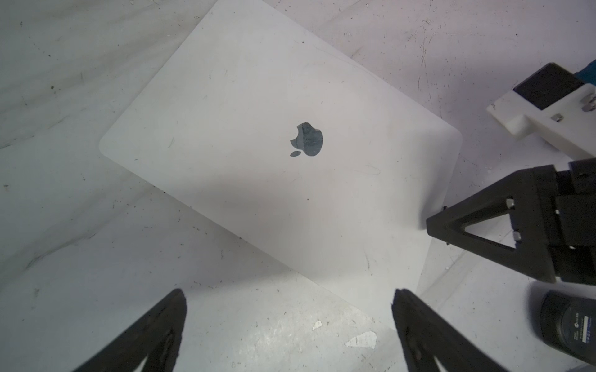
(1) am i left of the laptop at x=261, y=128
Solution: No.
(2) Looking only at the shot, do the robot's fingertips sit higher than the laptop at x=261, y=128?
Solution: No.
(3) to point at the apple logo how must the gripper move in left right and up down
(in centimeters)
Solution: Right 1.4 cm and up 2.9 cm.
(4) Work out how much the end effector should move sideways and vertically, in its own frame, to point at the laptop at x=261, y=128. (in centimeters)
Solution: Left 3.0 cm and up 4.2 cm.
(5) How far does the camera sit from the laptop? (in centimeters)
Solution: About 20.0 cm.
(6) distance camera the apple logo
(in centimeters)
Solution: About 20.4 cm.
